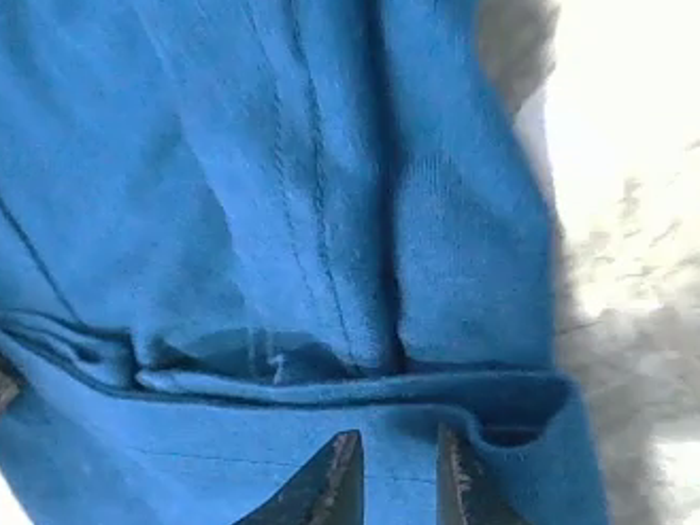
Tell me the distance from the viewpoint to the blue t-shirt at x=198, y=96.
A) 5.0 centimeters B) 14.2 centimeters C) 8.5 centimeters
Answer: B
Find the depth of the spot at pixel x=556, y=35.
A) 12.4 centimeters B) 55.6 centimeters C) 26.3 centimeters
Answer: A
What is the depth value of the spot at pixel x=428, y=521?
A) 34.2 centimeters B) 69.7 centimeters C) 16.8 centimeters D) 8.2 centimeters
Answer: C
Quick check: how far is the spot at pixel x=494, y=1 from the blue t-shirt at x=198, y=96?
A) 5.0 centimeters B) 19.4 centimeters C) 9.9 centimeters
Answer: A
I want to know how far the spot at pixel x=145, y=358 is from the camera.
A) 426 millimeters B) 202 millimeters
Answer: B
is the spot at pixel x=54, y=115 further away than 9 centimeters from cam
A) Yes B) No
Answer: A
